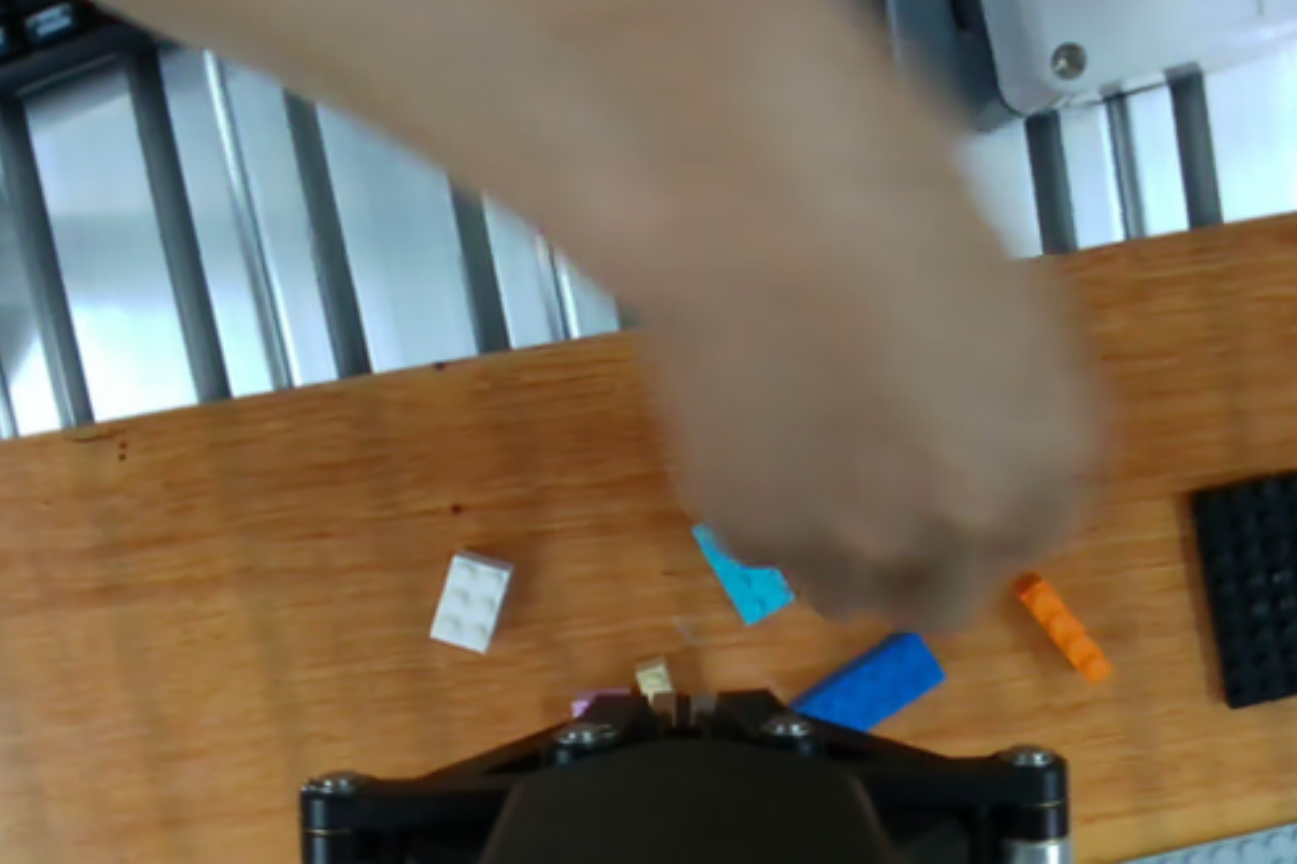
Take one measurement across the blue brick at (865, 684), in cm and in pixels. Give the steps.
Physical size ≈ 1.8 cm
Opposite edges: (850, 662), (887, 717)
Size in pixels = √((887 − 850)² + (717 − 662)²) = 66 px
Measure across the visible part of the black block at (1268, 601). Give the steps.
Physical size ≈ 6.2 cm
Opposite edges: (1247, 483), (1286, 697)
Size in pixels = √((1286 − 1247)² + (697 − 483)²) = 218 px
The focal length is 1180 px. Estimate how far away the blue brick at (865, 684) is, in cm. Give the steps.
Distance from the camera = focal length × physical size / size in pixels = 1180 × 1.8 / 66 = 32.2 cm
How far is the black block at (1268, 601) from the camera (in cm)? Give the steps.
Distance from the camera = focal length × physical size / size in pixels = 1180 × 6.2 / 218 = 33.6 cm
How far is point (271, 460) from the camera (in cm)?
33.8
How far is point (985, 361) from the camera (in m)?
0.212
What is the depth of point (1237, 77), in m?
0.326
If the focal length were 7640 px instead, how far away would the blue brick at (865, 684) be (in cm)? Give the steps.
Distance from the camera = focal length × physical size / size in pixels = 7640 × 1.8 / 66 = 208.4 cm
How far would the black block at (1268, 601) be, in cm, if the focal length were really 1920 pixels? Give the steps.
Distance from the camera = focal length × physical size / size in pixels = 1920 × 6.2 / 218 = 54.6 cm
